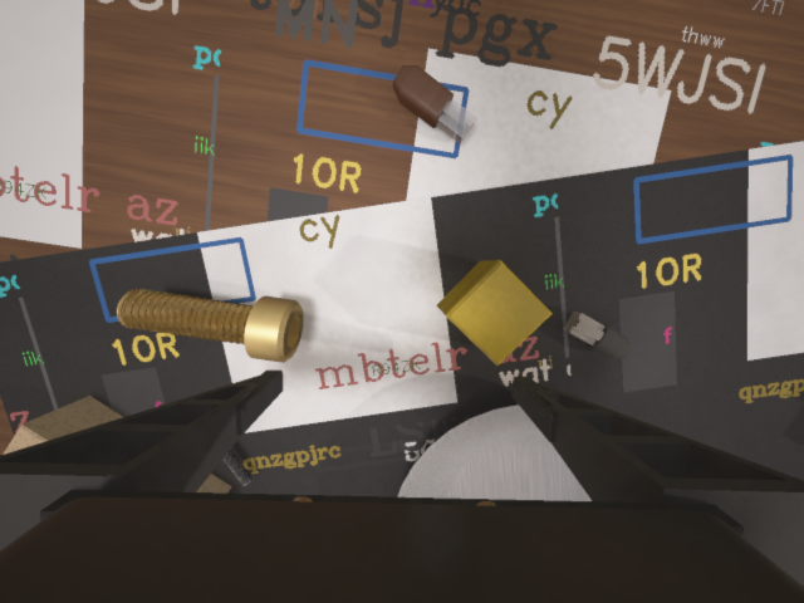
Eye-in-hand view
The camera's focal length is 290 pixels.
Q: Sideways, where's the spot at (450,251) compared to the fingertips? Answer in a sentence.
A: For the fingers to line up with the spot at (450,251), the hand should shift 28 mm right.
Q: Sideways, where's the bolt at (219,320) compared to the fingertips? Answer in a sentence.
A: For the fingers to line up with the bolt at (219,320), the hand should shift 83 mm left.
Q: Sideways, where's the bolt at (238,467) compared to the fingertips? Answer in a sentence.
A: For the fingers to line up with the bolt at (238,467), the hand should shift 89 mm left.
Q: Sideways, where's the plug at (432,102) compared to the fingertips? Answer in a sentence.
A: For the fingers to line up with the plug at (432,102), the hand should shift 16 mm right.
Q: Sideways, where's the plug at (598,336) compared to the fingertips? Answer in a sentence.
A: For the fingers to line up with the plug at (598,336), the hand should shift 103 mm right.
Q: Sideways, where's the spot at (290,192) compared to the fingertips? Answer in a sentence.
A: For the fingers to line up with the spot at (290,192), the hand should shift 56 mm left.
